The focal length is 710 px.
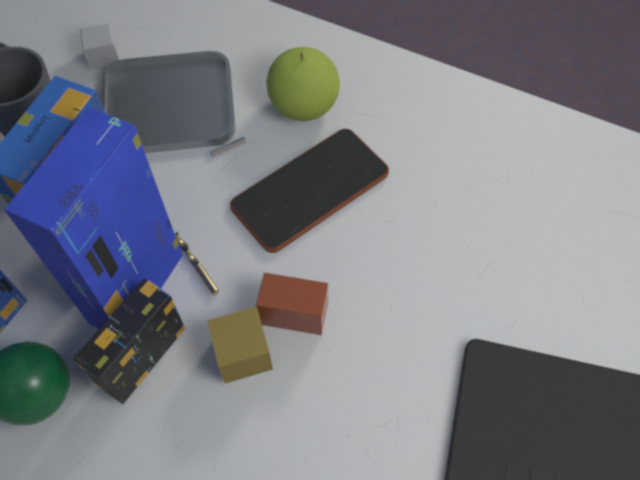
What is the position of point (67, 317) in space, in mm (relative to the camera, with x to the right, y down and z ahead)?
(-226, 69, 639)

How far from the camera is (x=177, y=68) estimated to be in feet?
2.554

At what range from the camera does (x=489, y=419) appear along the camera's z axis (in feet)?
1.900

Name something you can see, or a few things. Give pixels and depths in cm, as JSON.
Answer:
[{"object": "tray", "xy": [172, 99], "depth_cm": 75.7}, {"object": "box", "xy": [97, 216], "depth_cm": 50.0}]

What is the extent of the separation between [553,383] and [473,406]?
0.071 metres

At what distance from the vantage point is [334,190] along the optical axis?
0.693 meters

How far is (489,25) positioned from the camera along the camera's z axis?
1937mm

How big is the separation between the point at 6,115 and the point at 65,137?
0.559 feet

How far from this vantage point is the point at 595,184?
70.4 cm

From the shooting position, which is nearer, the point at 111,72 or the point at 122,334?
the point at 122,334

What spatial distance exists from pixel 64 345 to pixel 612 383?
468mm

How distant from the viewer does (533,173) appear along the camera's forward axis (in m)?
0.711

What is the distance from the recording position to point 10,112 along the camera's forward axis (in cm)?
62.4

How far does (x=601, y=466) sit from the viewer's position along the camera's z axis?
22.06 inches

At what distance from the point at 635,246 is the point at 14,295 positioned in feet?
1.859

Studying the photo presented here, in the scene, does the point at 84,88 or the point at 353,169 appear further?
the point at 353,169

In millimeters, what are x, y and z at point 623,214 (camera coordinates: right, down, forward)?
(292, -25, 687)

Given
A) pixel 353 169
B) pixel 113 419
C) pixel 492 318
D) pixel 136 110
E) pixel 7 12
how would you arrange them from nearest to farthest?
pixel 113 419 → pixel 492 318 → pixel 353 169 → pixel 136 110 → pixel 7 12
